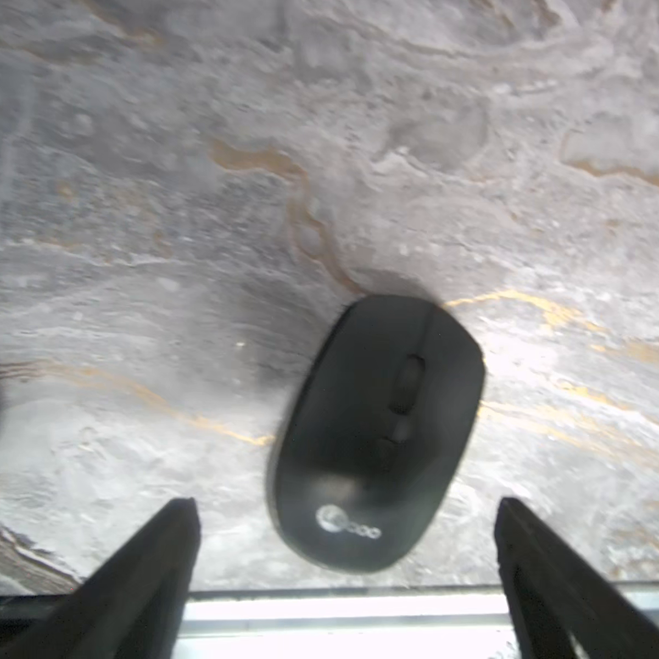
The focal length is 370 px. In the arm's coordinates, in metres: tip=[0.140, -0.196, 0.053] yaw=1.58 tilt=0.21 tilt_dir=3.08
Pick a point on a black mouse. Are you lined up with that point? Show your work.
Black mouse: at (381, 419)
Where the gripper would land: (347, 473)
Error right in the picture ~ 0.011 m
Error up in the picture ~ 0.016 m
Picture right, in the arm's axes = (cos(yaw), sin(yaw)) = (cos(1.58), sin(1.58)) = (-0.009, 1.000)
Picture up, in the arm's axes = (-sin(yaw), cos(yaw)) = (-1.000, -0.009)
Move = error right * picture right + error up * picture up = 0.011 * (-0.009, 1.000) + 0.016 * (-1.000, -0.009) = (-0.016, 0.011) m
New position = tip + move = (0.140, -0.196) + (-0.016, 0.011) = (0.124, -0.185) m
Distance to move = sqrt((-0.016)**2 + 0.011**2) = 0.019 m
Lined up (within 0.02 m)? 0.019 < 0.02, so yes
